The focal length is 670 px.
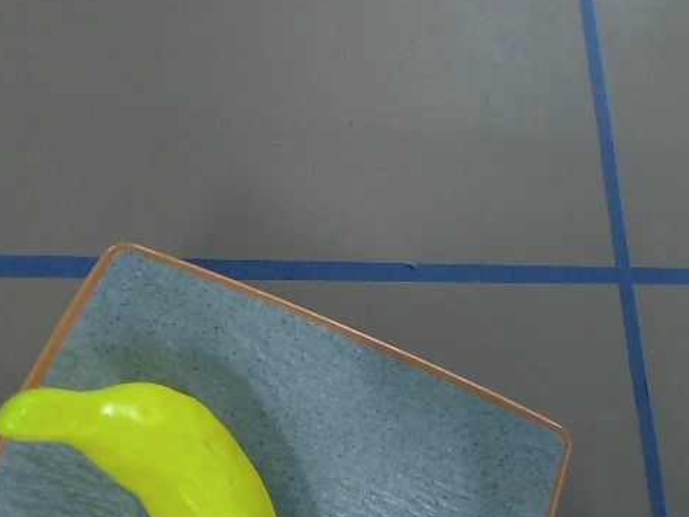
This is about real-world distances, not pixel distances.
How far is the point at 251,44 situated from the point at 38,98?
0.357ft

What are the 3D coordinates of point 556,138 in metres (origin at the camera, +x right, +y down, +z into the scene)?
(0.129, -0.073, 0.402)

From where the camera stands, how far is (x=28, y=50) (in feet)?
1.092

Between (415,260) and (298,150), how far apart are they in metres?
0.086

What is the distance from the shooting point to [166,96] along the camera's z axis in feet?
1.132

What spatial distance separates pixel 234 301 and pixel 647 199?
278mm

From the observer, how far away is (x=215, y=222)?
33.7 cm

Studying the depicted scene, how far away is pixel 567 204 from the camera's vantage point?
0.394 meters

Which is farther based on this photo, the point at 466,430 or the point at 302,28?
the point at 302,28

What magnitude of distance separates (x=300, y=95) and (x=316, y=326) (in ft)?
0.482

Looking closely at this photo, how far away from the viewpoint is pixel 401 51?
387 mm

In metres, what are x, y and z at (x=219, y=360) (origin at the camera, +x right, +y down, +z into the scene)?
(-0.049, 0.040, 0.269)

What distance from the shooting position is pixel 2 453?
0.240 metres

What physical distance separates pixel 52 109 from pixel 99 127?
0.022 meters

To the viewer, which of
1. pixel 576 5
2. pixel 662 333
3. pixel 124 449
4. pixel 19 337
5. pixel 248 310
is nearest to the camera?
pixel 124 449

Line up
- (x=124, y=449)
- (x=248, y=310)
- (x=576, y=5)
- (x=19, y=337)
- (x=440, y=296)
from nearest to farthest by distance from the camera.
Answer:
(x=124, y=449)
(x=248, y=310)
(x=19, y=337)
(x=440, y=296)
(x=576, y=5)

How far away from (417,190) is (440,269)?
45 mm

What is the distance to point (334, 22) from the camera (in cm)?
38.0

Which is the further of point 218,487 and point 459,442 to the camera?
point 459,442

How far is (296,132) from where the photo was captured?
1.178ft

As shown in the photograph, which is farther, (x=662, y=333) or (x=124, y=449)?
(x=662, y=333)

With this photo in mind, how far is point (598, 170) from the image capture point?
405 millimetres

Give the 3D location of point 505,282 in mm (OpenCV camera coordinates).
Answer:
(90, 13, 372)
